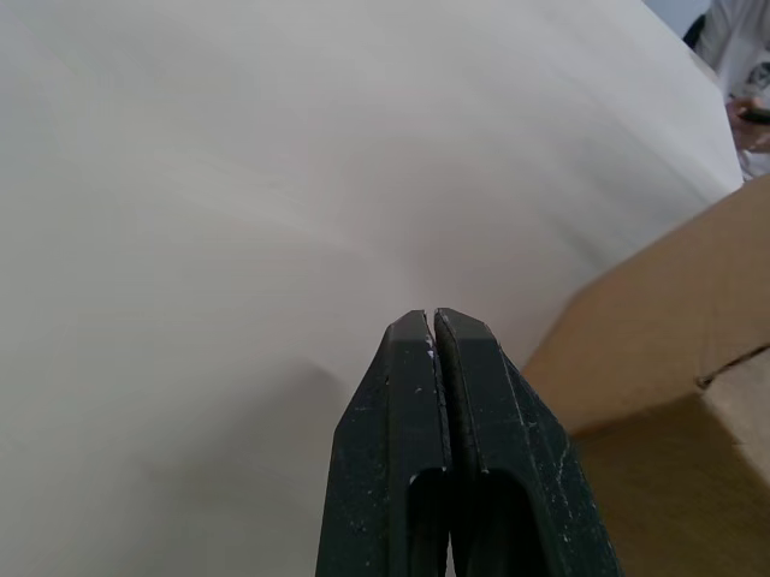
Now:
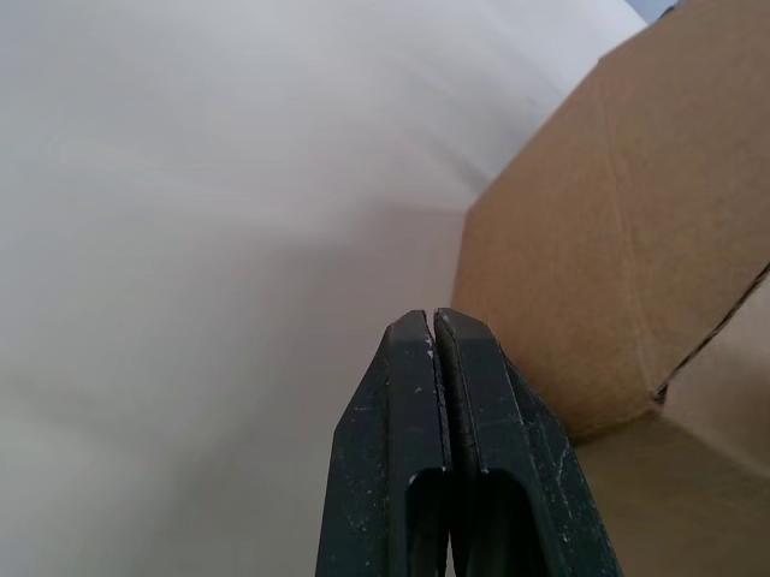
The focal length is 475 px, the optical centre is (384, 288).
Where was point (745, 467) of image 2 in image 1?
on the gripper
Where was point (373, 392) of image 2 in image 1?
on the gripper
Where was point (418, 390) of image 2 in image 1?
on the gripper
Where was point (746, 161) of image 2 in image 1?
out of view
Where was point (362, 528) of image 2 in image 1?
on the gripper
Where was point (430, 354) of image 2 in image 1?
on the gripper
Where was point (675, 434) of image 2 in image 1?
on the gripper
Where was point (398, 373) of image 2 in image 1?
on the gripper
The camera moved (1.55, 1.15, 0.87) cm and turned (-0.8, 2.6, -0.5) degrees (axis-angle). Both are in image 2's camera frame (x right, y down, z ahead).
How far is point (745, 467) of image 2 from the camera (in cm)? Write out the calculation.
In image 1: it moves with the camera, so can't triangulate
Depth ≈ 6.2 cm
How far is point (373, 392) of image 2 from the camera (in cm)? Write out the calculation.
In image 1: it moves with the camera, so can't triangulate
Depth ≈ 6.9 cm
